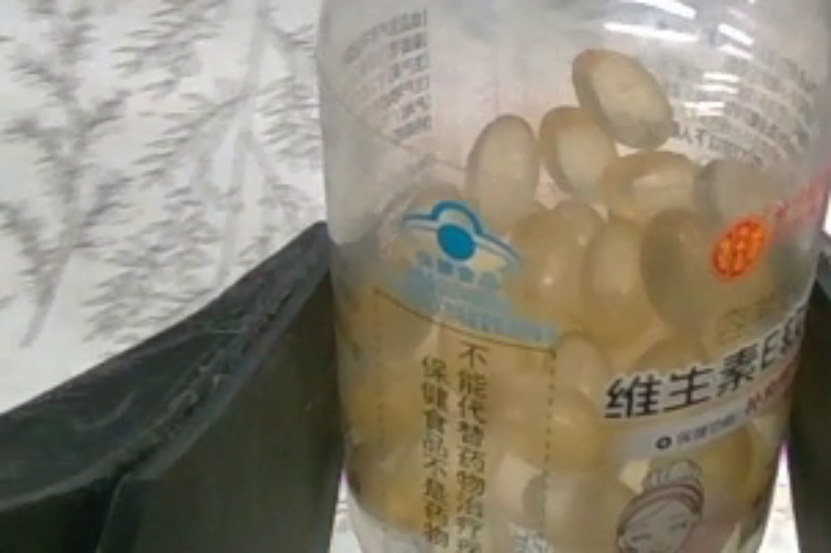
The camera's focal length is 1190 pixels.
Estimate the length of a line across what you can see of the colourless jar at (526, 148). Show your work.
Real size ≈ 4.6 cm
Edges: (324, 126), (827, 182)
Size in the image = √((827 - 324)² + (182 - 126)²) = 506 px
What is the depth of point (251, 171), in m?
0.342
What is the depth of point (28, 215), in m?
0.327
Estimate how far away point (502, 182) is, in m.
0.097
